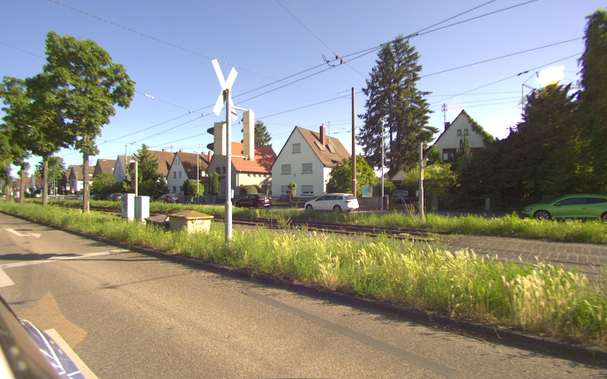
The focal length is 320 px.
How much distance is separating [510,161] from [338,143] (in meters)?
31.6

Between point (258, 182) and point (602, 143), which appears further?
point (258, 182)

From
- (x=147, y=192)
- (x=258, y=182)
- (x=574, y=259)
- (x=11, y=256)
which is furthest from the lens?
(x=147, y=192)

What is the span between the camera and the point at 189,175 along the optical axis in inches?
2314

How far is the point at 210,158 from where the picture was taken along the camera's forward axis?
6422 cm

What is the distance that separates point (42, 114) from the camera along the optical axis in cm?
1455

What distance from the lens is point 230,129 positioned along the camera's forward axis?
7.12 metres

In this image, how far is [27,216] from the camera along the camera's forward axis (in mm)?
20127

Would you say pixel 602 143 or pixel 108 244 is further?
pixel 602 143

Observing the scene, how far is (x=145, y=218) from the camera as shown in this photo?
41.0ft

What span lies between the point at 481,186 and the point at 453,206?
2.72m

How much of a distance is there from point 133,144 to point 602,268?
26884mm

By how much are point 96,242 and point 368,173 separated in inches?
1026

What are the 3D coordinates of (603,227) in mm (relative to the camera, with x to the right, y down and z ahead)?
(8815, 1104, 9117)

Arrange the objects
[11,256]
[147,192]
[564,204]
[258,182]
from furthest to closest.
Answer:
[147,192] → [258,182] → [564,204] → [11,256]

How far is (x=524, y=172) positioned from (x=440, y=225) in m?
11.0

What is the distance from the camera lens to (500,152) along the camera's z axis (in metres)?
20.9

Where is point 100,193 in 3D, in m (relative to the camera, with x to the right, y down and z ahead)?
(-45.55, 1.20, 72.38)

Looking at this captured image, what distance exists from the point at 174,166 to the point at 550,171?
58.3m

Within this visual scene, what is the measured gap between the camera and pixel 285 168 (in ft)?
138

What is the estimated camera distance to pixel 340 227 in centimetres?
1463

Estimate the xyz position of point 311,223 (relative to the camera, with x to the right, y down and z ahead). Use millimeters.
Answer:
(658, 1696, 15750)

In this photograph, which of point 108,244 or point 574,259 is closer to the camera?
point 574,259
